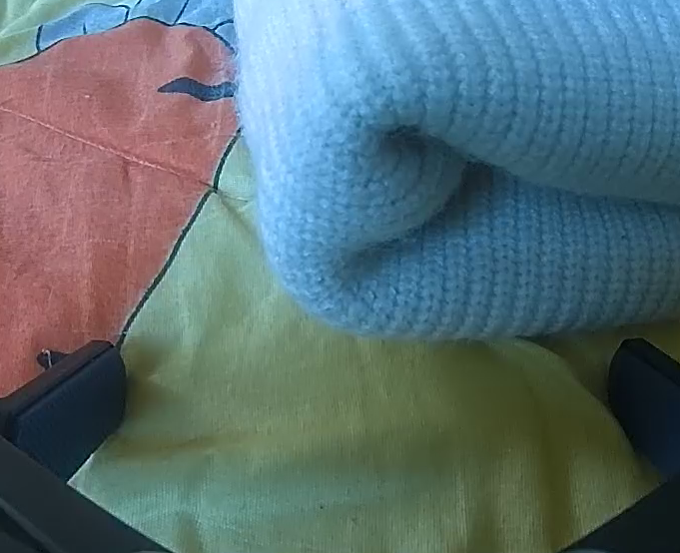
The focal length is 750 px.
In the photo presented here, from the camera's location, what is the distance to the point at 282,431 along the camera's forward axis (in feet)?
0.46

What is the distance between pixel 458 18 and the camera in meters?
0.11

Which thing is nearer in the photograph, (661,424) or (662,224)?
(661,424)

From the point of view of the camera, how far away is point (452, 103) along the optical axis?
0.11 meters

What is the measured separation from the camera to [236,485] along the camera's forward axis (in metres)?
0.13

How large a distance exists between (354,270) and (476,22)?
0.154 ft

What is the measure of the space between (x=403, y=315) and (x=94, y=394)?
5.8 centimetres

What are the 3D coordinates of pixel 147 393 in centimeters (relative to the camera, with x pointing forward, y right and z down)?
(14.8, -3.9, 2.5)

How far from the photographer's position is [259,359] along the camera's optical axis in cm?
15.2

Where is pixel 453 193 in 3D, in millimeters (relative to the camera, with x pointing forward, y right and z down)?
(128, 20, -14)

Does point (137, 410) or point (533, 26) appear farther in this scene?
point (137, 410)

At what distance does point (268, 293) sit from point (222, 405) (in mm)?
29

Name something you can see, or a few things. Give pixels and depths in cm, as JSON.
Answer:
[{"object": "folded pale-blue knit sweater", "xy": [630, 68], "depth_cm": 11.4}]

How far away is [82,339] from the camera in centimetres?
15.4

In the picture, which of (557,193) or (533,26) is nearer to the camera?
(533,26)

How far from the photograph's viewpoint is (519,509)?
12.4cm

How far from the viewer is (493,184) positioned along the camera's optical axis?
131 mm

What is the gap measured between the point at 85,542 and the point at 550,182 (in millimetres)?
93
